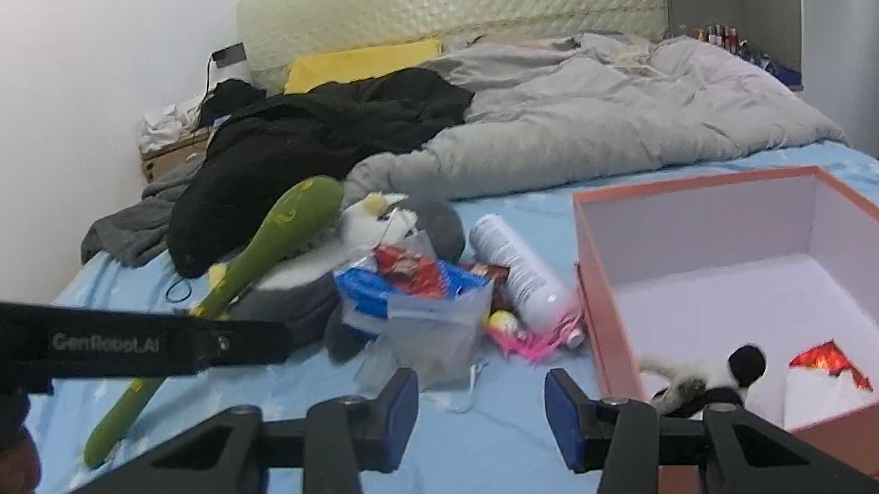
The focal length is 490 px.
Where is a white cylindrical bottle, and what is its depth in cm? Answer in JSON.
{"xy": [547, 305], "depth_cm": 45.7}
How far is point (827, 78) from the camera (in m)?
1.506
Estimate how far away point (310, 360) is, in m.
0.496
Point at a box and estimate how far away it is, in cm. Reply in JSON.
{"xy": [782, 261], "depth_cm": 50.7}
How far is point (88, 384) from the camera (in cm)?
49.9
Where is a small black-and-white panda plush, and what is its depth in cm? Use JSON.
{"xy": [702, 383], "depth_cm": 30.6}
